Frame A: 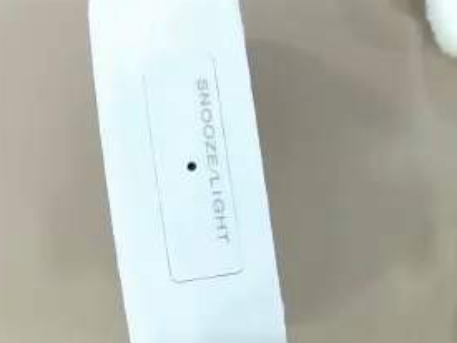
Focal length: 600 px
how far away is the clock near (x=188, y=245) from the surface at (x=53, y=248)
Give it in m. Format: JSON {"estimate_m": 0.098}
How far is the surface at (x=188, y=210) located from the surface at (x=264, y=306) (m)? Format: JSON {"estimate_m": 0.035}
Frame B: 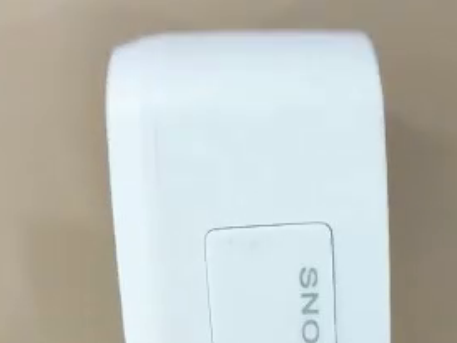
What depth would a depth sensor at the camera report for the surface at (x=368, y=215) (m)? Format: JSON {"estimate_m": 0.098}
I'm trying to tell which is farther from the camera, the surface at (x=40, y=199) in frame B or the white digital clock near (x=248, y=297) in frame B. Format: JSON {"estimate": "surface at (x=40, y=199) in frame B"}
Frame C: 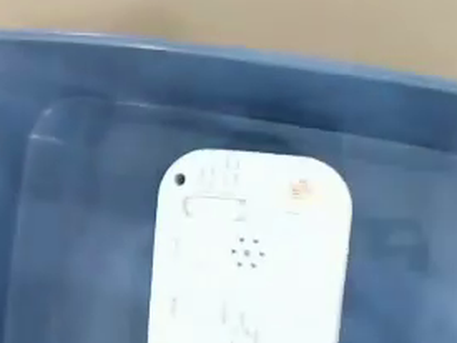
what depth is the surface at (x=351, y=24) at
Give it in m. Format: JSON {"estimate_m": 0.270}
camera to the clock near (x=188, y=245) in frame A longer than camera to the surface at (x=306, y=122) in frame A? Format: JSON {"estimate": false}
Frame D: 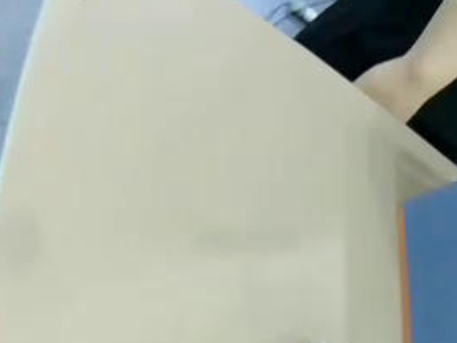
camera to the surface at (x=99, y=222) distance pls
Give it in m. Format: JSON {"estimate_m": 0.354}
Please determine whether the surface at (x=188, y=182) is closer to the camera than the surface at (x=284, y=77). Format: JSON {"estimate": true}
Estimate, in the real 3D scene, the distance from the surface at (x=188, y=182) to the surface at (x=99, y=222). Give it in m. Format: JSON {"estimate_m": 0.081}
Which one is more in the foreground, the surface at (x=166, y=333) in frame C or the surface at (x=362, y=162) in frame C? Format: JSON {"estimate": "surface at (x=166, y=333) in frame C"}
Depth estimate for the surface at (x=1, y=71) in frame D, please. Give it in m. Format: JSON {"estimate_m": 1.261}
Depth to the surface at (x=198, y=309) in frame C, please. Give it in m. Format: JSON {"estimate_m": 0.213}
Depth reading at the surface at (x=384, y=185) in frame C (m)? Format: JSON {"estimate_m": 0.259}
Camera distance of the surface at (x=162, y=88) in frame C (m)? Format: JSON {"estimate_m": 0.249}
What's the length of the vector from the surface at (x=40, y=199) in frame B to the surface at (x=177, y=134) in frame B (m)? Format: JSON {"estimate_m": 0.095}
